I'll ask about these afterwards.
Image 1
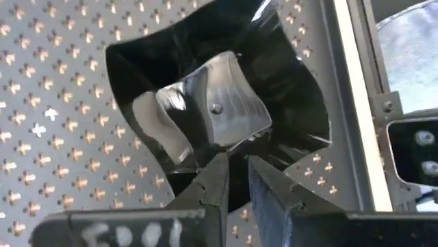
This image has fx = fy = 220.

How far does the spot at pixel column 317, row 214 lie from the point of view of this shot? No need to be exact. approx. 2 in
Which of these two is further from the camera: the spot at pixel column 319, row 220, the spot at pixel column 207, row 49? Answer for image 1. the spot at pixel column 207, row 49
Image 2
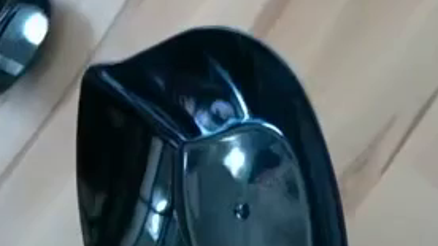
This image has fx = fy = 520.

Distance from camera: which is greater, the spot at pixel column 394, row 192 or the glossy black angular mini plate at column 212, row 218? the spot at pixel column 394, row 192
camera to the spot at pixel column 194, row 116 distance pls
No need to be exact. approx. 6 in
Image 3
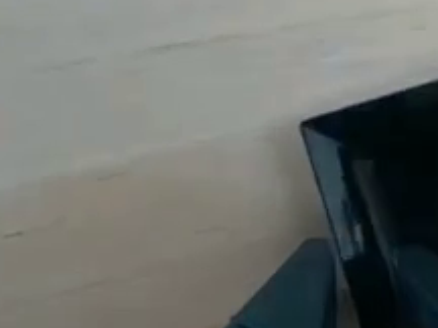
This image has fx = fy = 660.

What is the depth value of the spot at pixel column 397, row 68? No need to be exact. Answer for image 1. approx. 7 in
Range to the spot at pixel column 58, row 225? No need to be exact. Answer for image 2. approx. 14 in
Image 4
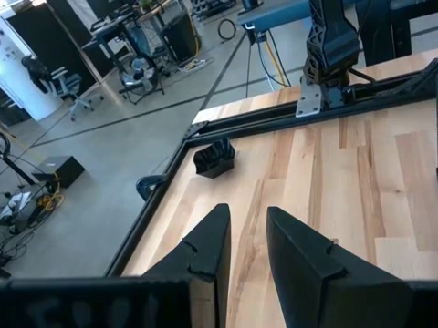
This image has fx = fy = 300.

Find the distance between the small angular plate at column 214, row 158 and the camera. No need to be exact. approx. 24 in
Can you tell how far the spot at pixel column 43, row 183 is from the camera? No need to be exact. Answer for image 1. approx. 5 in
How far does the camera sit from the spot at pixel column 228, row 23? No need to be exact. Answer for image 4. approx. 193 in
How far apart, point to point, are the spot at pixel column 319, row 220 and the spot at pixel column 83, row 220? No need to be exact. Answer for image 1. approx. 2 in
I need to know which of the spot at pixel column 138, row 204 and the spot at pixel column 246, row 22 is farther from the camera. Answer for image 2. the spot at pixel column 246, row 22
